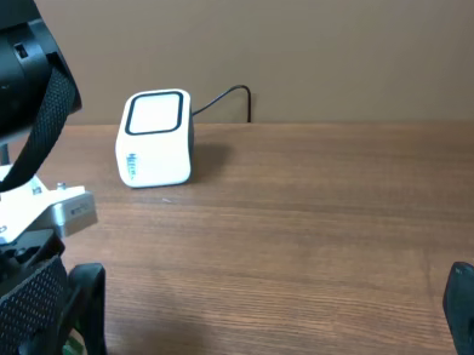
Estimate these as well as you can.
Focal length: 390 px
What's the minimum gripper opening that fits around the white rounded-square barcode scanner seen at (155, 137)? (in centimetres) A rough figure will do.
About 9 cm.
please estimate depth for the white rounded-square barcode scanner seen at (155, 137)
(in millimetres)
Approximately 482 mm.
